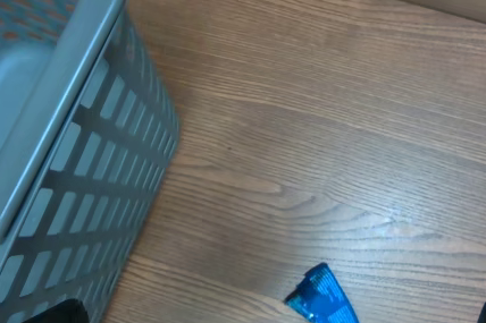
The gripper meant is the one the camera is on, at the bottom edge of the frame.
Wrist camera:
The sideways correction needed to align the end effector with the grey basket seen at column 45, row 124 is 4 in left.
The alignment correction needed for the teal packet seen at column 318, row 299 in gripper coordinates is 2 in right and 8 in down.
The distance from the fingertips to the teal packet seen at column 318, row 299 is 12 in.
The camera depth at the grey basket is 6 in.
